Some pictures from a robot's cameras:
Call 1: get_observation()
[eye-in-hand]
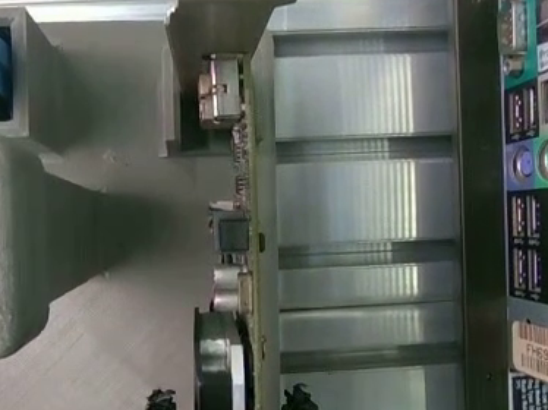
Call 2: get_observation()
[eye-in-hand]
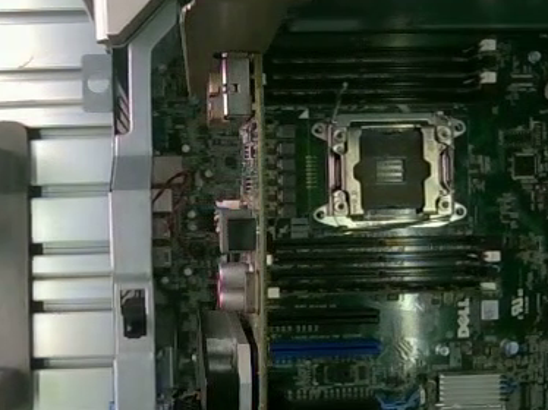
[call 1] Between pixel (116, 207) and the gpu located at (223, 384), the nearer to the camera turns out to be the gpu located at (223, 384).
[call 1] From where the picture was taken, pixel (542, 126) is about 193 mm away.
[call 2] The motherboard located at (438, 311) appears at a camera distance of 399 mm.
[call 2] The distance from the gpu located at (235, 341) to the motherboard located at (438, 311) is 291 mm.
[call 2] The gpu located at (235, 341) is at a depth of 137 mm.
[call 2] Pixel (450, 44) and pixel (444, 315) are 179 mm apart.
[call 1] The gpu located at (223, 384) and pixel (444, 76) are 152 mm apart.
